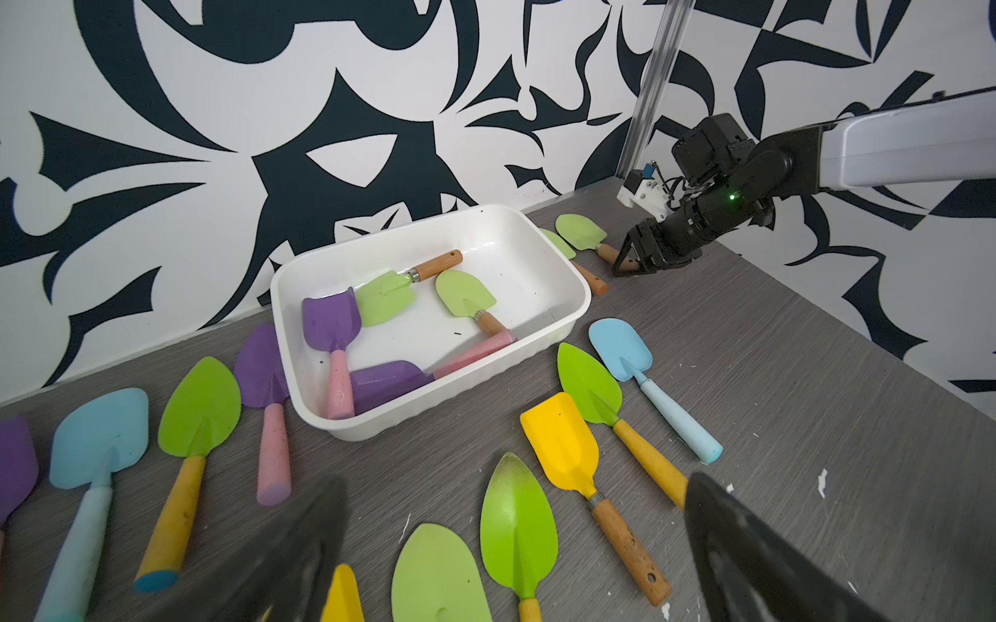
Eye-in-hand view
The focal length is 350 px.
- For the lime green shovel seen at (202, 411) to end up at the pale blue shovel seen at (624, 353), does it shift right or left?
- right
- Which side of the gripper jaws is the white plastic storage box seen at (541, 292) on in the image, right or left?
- right
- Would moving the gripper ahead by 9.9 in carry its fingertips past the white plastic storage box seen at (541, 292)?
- no
